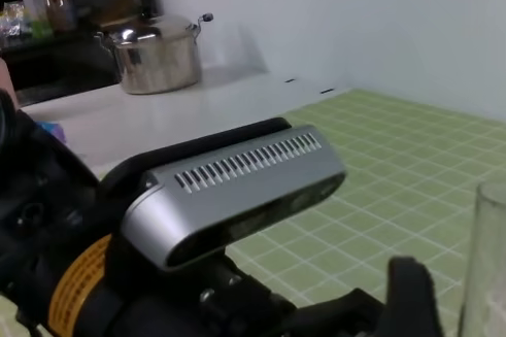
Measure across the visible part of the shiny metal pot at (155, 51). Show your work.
True size ≈ 19.0 cm
Opposite edges: (154, 17), (160, 92)
Size in pixels = sqrt((160 - 154)^2 + (92 - 17)^2) = 75 px
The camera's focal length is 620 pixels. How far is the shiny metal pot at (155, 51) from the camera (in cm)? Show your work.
Depth = focal length * true size / size in pixels = 620 * 19.0 / 75 = 157.1 cm
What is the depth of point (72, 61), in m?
2.33
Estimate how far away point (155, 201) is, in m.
0.22
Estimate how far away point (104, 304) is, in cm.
24.3
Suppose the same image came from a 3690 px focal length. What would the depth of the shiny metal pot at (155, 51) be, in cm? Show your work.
Depth = focal length * true size / size in pixels = 3690 * 19.0 / 75 = 934.8 cm
